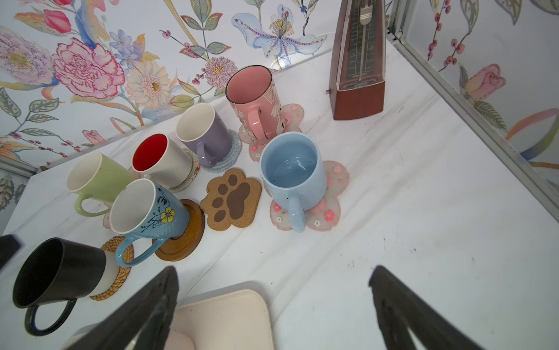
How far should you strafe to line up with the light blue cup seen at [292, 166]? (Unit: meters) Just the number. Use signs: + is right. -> +0.041
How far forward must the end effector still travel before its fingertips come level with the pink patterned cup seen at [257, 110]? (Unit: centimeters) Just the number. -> 25.6
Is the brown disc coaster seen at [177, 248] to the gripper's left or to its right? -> left
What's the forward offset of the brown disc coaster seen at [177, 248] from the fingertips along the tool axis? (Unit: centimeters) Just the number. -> 19.7
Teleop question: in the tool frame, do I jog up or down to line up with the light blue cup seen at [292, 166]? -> down
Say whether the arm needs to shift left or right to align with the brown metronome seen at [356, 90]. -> right
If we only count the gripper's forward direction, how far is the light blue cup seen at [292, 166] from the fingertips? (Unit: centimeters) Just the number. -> 26.6
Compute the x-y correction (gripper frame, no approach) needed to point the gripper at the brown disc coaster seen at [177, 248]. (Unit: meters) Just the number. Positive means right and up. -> -0.170, -0.201
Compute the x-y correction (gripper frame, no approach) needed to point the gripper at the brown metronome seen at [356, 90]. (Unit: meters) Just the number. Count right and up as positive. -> +0.151, +0.044
